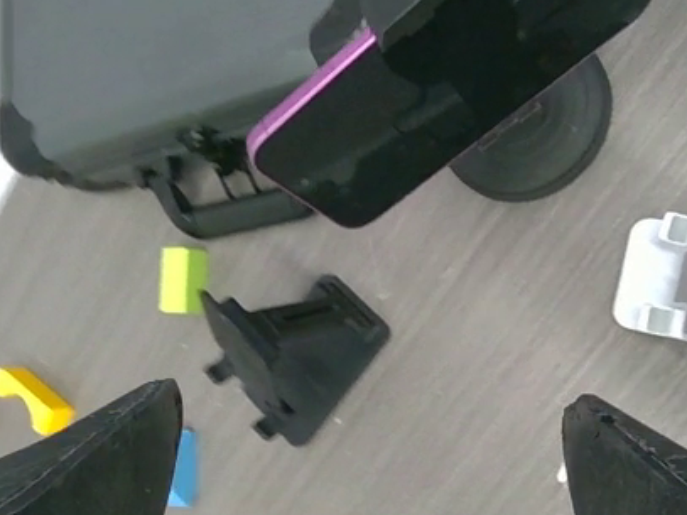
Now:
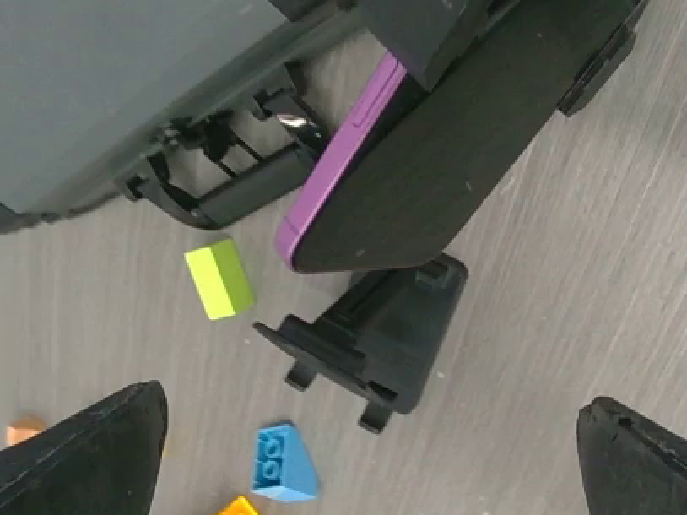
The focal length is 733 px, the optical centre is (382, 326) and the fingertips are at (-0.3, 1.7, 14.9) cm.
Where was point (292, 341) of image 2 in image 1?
[228, 316]
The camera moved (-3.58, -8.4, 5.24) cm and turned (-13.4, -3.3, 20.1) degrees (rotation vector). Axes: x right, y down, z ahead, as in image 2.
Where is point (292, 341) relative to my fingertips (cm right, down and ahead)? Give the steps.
Match in image 1: (228, 316)
Lens distortion: small
Without the rotation = (228, 316) rotated by (13.4, 3.3, -20.1) degrees = (244, 193)
Shift in y = 193 - 341 = -148 px
Pixels from centre = 193 - 326 = -133 px
Depth = (focal length · move down - pixels from centre · move ahead) / shift = (733 · (-8.4) - (-133) · 5.24) / (-148) = (-6157.2 - (-696.92)) / (-148) = -5460.28 / (-148) = 36.9 cm
Right of the camera = (x - centre x) · depth / focal length = (292 - 382) · 36.9 / 733 = -4.5 cm
Down from the camera = (y - centre y) · depth / focal length = (341 - 326) · 36.9 / 733 = 0.8 cm
Offset = (right, down, depth) - fingertips = (-4.5, 0.8, 36.9) - (-0.3, 1.7, 14.9) = (-4.2, -0.9, 22.0) cm
Between the fingers? no
